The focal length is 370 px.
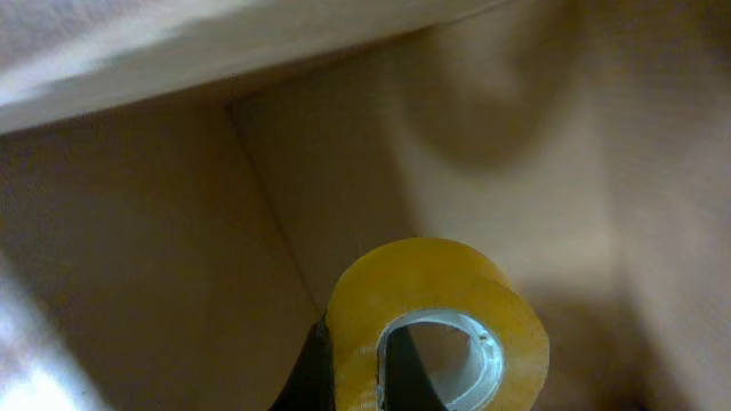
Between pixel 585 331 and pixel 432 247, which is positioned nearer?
pixel 432 247

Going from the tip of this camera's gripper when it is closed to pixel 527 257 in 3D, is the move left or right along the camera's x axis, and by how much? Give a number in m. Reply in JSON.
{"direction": "right", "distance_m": 0.071}

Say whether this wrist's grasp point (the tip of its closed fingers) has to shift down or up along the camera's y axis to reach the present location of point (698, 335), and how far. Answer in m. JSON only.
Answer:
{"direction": "down", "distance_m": 0.022}

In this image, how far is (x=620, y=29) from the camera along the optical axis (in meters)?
0.127

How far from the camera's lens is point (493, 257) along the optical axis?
0.528 ft

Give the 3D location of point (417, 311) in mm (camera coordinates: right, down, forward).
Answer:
(13, 25, 86)

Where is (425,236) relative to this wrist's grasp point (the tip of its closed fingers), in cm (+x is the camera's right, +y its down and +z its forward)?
(2.8, -2.0, 6.8)

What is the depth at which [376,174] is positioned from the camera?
0.507 feet

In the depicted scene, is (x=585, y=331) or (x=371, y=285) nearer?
(x=371, y=285)

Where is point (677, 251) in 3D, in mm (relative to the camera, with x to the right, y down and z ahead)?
(129, 19, 150)

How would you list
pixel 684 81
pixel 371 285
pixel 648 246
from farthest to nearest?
pixel 648 246, pixel 684 81, pixel 371 285

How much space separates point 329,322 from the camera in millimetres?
88

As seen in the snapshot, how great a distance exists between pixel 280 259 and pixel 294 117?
6.2 cm

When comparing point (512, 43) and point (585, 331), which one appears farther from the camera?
point (585, 331)

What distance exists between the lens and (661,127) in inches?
5.34

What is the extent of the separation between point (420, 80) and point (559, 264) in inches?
3.85

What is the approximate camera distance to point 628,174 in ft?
0.468

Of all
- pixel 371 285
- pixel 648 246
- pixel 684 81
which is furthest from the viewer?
pixel 648 246

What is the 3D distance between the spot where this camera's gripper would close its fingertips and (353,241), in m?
0.074

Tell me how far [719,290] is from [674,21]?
0.110 metres

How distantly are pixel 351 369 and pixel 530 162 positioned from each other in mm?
107

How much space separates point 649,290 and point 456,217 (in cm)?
8.8

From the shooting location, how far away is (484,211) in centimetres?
15.4

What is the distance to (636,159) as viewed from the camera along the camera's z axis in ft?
0.460

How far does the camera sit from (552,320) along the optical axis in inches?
6.60

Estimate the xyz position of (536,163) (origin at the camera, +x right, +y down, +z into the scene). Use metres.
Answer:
(0.069, -0.016, 0.145)

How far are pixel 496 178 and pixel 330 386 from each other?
11.1 cm
